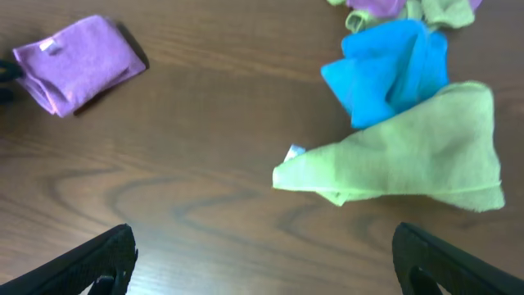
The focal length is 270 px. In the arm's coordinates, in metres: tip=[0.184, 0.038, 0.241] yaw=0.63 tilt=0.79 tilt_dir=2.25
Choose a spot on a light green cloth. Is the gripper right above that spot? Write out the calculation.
Light green cloth: pixel (424, 154)
Where the gripper would land: (269, 244)
Gap right in the image ≈ 0.186 m
Gap up in the image ≈ 0.101 m
Image right, in the arm's axes = (cos(yaw), sin(yaw)) = (cos(0.63), sin(0.63)) = (0.808, 0.589)
Image up, in the arm's axes = (-sin(yaw), cos(yaw)) = (-0.589, 0.808)
Move = gap right × image right + gap up × image up = 0.186 × (0.808, 0.589) + 0.101 × (-0.589, 0.808) = (0.091, 0.191) m
New position = tip + move = (0.184, 0.038) + (0.091, 0.191) = (0.275, 0.229) m
Distance to move = √(0.091² + 0.191²) = 0.212 m
Lined up (within 0.02 m)? 0.212 ≥ 0.02, so no
